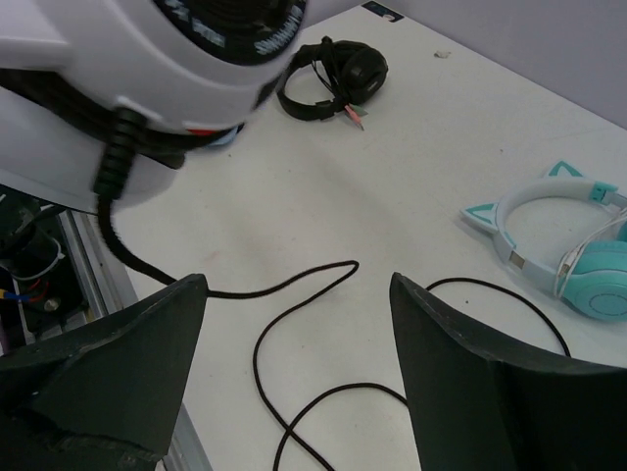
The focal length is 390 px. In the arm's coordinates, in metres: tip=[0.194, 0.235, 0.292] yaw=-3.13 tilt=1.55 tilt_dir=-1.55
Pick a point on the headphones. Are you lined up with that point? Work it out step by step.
Headphones: pixel (589, 279)
Where the gripper would land if it went straight down: (332, 435)
Error right in the picture ≈ 0.254 m
Error up in the picture ≈ 0.121 m
Picture right, in the arm's axes = (cos(yaw), sin(yaw)) = (cos(-3.13), sin(-3.13)) = (-1.000, -0.012)
Picture up, in the arm's axes = (-sin(yaw), cos(yaw)) = (0.012, -1.000)
Move = error right * picture right + error up * picture up = 0.254 * (-1.000, -0.012) + 0.121 * (0.012, -1.000) = (-0.253, -0.124) m
Target = tip + move = (0.194, 0.235) + (-0.253, -0.124) = (-0.059, 0.111) m
Distance to move = sqrt((-0.253)^2 + (-0.124)^2) = 0.282 m
Lined up (within 0.02 m)? 0.282 >= 0.02, so no
